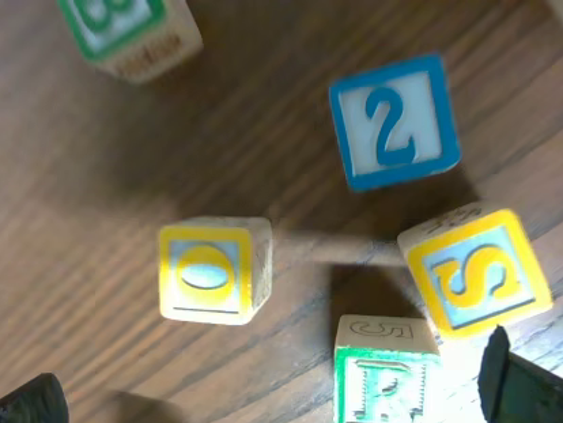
Q: If the robot finishes with the green block @ (108, 22) and moves on to the yellow-edged block @ (467, 250), is its sideways motion in the image to the right or left?
(1) left (2) right
A: 2
Q: If you traced a finger across the picture starting from its left side, would it hit the green-faced cube @ (388, 361) after the green block @ (108, 22)?
(1) no (2) yes
A: 2
Q: After a pan to centre the green-faced cube @ (388, 361) that goes twice as far as needed, on which side of centre does the green-faced cube @ (388, 361) end up, left or right?
(1) right (2) left
A: 2
Q: Ranking the objects by how close they appear to the image's bottom edge, closest first, does the yellow-edged block @ (467, 250) rank above the green block @ (108, 22)?
(1) yes (2) no
A: 1
